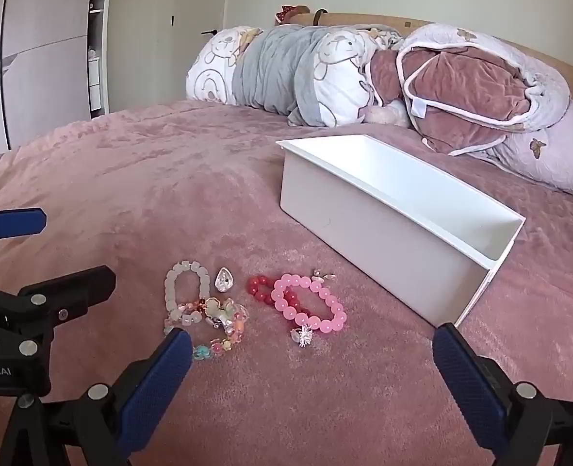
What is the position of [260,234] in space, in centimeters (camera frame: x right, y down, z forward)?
(-3.1, 0.1, 36.2)

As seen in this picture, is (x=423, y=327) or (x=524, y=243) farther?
(x=524, y=243)

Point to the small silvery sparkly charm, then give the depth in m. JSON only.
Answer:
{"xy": [304, 336], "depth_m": 0.246}

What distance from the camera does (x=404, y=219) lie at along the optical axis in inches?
10.01

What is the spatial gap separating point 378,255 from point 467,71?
0.797m

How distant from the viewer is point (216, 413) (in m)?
0.179

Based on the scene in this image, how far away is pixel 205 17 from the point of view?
2001mm

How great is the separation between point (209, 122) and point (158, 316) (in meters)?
0.875

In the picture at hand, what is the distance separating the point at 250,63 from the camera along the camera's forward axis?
1091 millimetres

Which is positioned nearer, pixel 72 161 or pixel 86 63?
pixel 72 161

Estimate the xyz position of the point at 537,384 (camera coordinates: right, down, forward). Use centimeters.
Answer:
(24.0, 14.8, 18.2)

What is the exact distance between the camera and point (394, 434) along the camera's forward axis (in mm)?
167

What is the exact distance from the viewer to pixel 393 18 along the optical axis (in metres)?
1.157

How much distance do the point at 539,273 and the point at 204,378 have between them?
1.560 feet

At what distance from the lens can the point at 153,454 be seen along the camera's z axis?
14.2 centimetres

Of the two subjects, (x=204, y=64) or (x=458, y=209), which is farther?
(x=204, y=64)

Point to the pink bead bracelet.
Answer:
[308,302]

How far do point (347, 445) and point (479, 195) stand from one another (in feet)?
1.088

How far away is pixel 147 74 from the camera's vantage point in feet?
7.914
